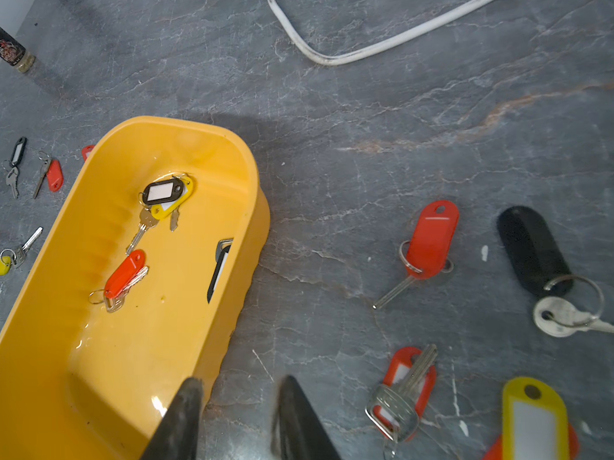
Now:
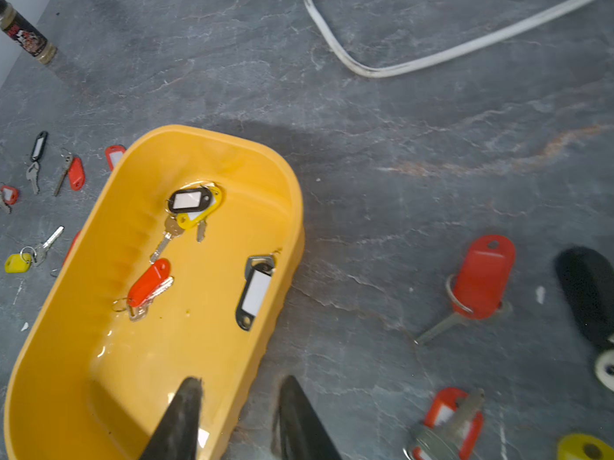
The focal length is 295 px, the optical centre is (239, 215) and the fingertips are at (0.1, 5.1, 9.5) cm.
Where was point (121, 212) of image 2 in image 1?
[94, 206]
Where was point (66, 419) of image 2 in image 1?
[44, 411]
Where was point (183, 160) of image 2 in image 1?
[156, 153]
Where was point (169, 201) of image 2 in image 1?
[144, 194]
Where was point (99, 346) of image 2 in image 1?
[76, 340]
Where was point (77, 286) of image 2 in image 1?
[51, 279]
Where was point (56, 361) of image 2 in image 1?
[32, 356]
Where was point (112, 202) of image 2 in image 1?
[84, 195]
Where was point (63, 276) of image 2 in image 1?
[36, 269]
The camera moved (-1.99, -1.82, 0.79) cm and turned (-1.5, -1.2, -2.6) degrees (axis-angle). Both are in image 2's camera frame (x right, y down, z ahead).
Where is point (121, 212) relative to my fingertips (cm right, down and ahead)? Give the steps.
Same point in image 1: (94, 206)
Lens distortion: small
With the camera's turn undone = (94, 206) rotated by (1.5, 1.2, 2.6) degrees = (102, 192)
Parallax in y = 192 - 212 = -20 px
Pixels from centre = 192 - 215 = -23 px
Depth = (focal length × move down - pixels from centre × move ahead) / parallax = (295 × (-1.82) - (-23) × 0.79) / (-20) = (-536.9 - (-18.17)) / (-20) = -518.73 / (-20) = 25.9 cm
Right of the camera = (x - centre x) × depth / focal length = (121 - 239) × 25.9 / 295 = -10.4 cm
Down from the camera = (y - centre y) × depth / focal length = (212 - 215) × 25.9 / 295 = -0.3 cm
From the fingertips = (right, down, depth) - fingertips = (-10.4, -0.3, 25.9) - (0.1, 5.1, 9.5) = (-10.5, -5.4, 16.4) cm
Would closing now pinch that exact spot? no
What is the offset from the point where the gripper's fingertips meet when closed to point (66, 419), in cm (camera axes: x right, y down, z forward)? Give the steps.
Same point in image 1: (44, 411)
Lens distortion: small
With the camera's turn undone = (44, 411) rotated by (1.5, 1.2, 2.6) degrees = (48, 389)
Parallax in y = 389 - 419 = -30 px
Pixels from centre = 389 - 215 = 174 px
Depth = (focal length × move down - pixels from centre × move ahead) / parallax = (295 × (-1.82) - 174 × 0.79) / (-30) = (-536.9 - 137.46) / (-30) = -674.36 / (-30) = 22.5 cm
Right of the camera ≈ -13.2 cm
Down from the camera ≈ 14.5 cm
From the fingertips = (right, down, depth) - fingertips = (-13.2, 14.5, 22.5) - (0.1, 5.1, 9.5) = (-13.3, 9.4, 13.0) cm
Would closing now pinch that exact spot? no
